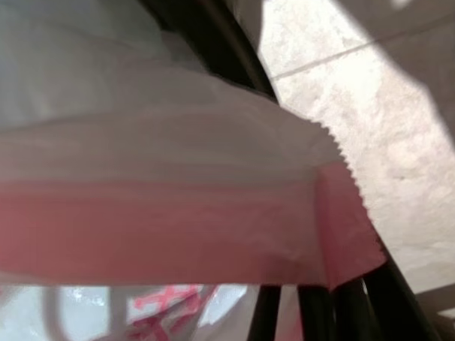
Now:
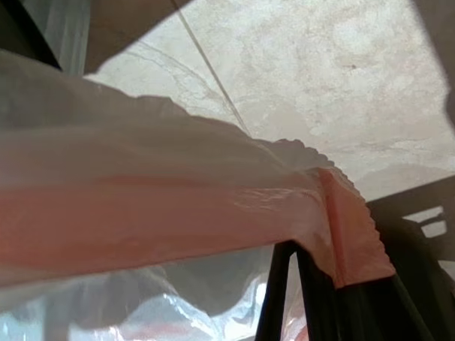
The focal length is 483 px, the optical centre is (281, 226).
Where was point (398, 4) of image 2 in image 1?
[440, 130]
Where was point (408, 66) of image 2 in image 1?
[447, 179]
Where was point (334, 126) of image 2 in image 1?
[382, 226]
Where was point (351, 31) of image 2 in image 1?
[402, 150]
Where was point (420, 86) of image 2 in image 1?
out of view
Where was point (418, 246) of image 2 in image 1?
out of view
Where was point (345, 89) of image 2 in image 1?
[393, 195]
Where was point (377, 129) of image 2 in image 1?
[419, 230]
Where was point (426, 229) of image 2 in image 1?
out of view
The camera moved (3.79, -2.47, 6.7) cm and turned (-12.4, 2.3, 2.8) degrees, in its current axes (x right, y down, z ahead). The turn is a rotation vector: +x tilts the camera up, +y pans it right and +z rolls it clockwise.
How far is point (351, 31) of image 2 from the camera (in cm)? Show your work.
Match in image 1: (402, 150)
Lens distortion: small
Without the rotation = (402, 150) rotated by (12.4, -2.3, -2.8) degrees = (382, 33)
Disparity in x = 382 - 351 = 31 px
Pixels from centre = 382 - 281 = 101 px
Depth = (focal length × move right - pixels from centre × move ahead) / disparity = (483 × 3.79 - 101 × 6.7) / 31 = (1830.57 - 676.7) / 31 = 1153.87 / 31 = 37.2 cm
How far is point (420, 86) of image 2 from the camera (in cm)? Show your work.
Match in image 1: out of view, so can't triangulate
Depth by eye ≈ 42.7 cm
